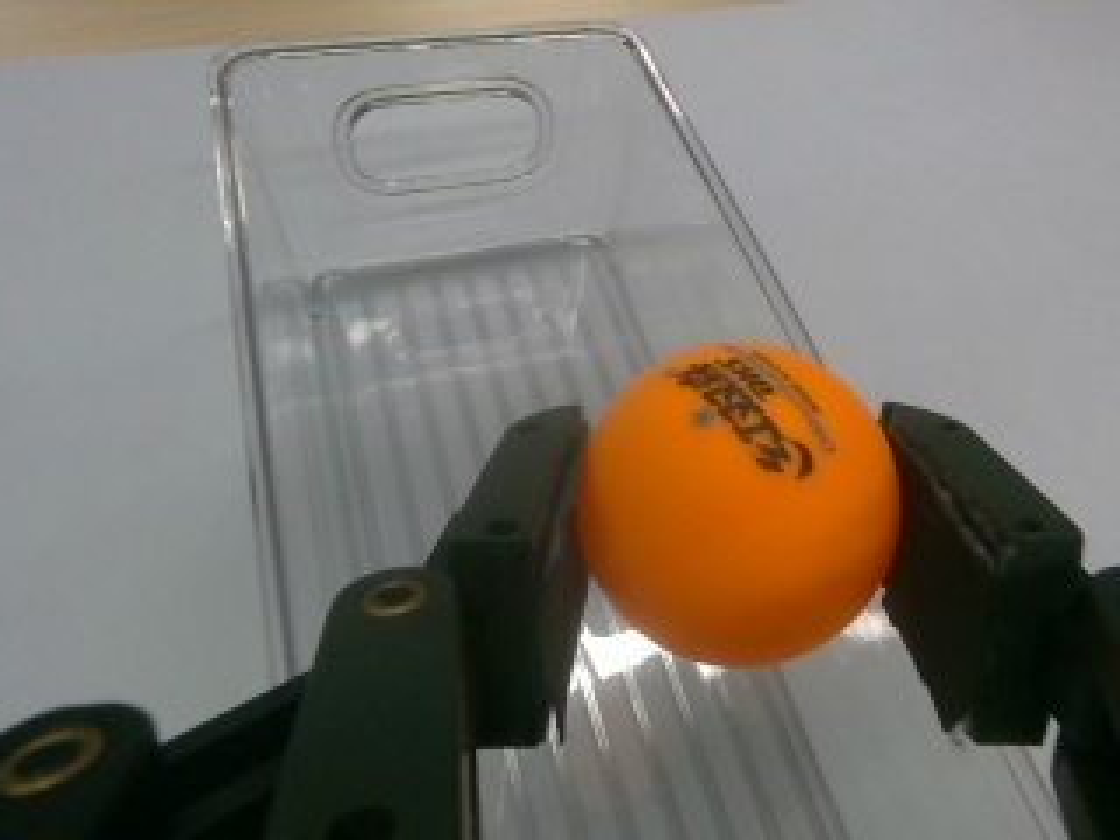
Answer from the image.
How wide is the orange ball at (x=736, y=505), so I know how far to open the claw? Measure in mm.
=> roughly 33 millimetres
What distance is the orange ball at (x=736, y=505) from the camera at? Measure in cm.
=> roughly 6.8 centimetres
